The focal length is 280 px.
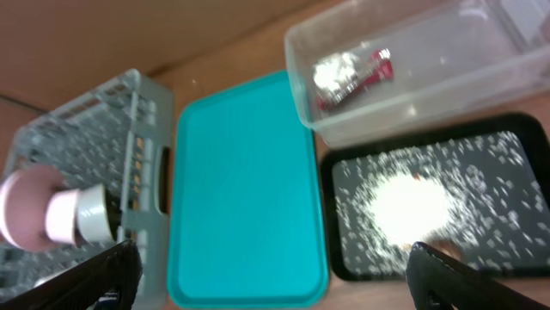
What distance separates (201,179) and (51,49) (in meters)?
0.495

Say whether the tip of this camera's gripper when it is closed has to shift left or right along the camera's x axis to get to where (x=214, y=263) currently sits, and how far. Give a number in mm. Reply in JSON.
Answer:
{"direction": "left", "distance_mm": 103}

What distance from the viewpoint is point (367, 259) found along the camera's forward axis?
39.0cm

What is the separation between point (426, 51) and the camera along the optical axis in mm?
447

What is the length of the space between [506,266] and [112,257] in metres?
0.414

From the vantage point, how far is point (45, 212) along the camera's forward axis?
0.598m

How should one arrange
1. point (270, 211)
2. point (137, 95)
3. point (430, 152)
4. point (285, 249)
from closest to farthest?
1. point (430, 152)
2. point (285, 249)
3. point (270, 211)
4. point (137, 95)

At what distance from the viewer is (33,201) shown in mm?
573

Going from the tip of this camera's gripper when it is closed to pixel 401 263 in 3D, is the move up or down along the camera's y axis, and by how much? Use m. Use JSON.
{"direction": "down", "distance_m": 0.112}

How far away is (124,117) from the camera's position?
2.276 ft

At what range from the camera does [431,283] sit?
0.081 meters

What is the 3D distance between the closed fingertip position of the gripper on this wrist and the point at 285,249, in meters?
0.371

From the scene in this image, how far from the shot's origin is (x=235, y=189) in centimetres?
52.6

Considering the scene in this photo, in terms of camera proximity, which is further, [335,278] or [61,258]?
[61,258]

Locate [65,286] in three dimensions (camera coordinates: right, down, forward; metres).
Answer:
(-0.047, 0.030, 0.063)

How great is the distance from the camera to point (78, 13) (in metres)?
0.574

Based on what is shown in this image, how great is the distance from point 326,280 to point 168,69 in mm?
643

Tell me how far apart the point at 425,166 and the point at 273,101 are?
294mm

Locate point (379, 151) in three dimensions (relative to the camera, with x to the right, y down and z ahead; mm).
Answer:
(165, -4, 429)

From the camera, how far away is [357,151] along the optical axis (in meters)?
0.439

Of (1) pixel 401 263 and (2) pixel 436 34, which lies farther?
(2) pixel 436 34

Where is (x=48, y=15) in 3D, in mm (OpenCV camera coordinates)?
(-465, -286, 574)

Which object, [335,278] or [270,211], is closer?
[335,278]

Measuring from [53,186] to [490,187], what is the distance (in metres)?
0.830

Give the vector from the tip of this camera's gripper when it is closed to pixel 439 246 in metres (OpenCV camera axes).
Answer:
(0.211, 0.082, 0.253)

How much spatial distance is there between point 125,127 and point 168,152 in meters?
0.140

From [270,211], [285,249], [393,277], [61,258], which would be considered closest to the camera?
[393,277]
